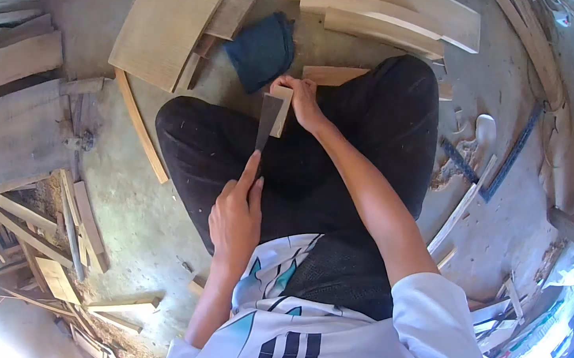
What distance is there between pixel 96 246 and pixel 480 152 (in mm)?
1451

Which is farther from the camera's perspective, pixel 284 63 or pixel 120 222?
pixel 120 222

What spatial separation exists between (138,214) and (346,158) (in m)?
0.687

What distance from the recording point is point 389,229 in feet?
0.944

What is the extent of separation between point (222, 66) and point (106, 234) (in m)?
0.778

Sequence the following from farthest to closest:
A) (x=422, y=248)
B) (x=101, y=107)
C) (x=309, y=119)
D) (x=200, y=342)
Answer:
(x=101, y=107) → (x=309, y=119) → (x=200, y=342) → (x=422, y=248)

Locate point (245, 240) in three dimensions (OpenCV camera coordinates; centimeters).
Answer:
(-5.7, 8.6, 33.0)

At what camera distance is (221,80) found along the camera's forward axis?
56.6 centimetres

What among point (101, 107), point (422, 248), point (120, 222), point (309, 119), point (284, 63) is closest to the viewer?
point (422, 248)

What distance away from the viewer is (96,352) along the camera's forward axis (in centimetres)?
112.2

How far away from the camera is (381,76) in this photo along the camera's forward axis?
37.8 cm

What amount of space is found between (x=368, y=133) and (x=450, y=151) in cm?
36.1

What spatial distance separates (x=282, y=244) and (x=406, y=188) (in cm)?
23.1

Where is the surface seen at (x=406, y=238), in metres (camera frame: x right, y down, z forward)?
(0.147, 0.071, 0.266)

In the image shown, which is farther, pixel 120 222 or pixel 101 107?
pixel 120 222

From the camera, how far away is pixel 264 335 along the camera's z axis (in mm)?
288

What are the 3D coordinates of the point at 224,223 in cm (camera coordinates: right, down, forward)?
(-8.7, 6.3, 33.4)

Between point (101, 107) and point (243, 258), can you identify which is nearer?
point (243, 258)

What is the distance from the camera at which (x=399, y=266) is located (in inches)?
10.21

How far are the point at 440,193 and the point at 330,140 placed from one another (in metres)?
0.424

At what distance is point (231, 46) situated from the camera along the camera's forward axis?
520 mm

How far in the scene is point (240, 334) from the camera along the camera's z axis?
0.989 ft

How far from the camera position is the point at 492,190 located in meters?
0.568
